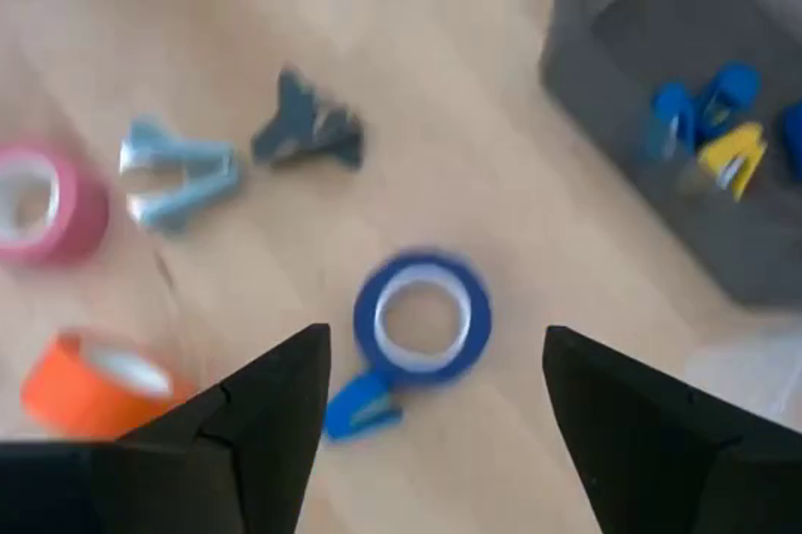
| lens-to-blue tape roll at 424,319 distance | 9.4 in. |
